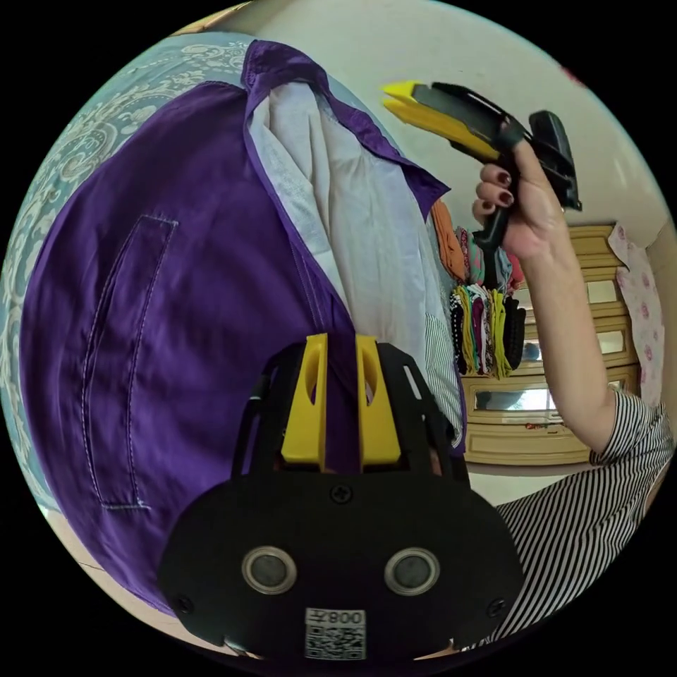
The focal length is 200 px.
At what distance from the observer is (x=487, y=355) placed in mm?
827

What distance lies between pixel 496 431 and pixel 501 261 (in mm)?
1615

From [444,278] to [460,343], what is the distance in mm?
341

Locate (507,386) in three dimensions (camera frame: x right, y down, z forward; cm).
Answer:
(164.0, 40.2, 150.9)

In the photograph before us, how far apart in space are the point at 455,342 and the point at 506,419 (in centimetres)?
141.1

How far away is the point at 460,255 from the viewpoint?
38.38 inches

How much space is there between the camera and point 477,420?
170.5 centimetres

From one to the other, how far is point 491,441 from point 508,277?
1.608 m

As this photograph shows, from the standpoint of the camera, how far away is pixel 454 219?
50.84 inches

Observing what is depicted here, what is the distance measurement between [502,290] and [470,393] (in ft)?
3.743

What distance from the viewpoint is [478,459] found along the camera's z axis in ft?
5.321

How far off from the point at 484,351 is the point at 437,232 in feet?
2.222

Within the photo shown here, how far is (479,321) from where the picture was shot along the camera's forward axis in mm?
849

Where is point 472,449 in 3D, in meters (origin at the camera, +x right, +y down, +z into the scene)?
(1.433, 1.132, 1.692)

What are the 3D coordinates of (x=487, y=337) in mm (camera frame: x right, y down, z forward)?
(737, -37, 830)

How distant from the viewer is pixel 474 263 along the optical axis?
3.744 feet

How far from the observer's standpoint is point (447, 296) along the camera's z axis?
0.905 meters

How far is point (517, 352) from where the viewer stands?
104.5 centimetres
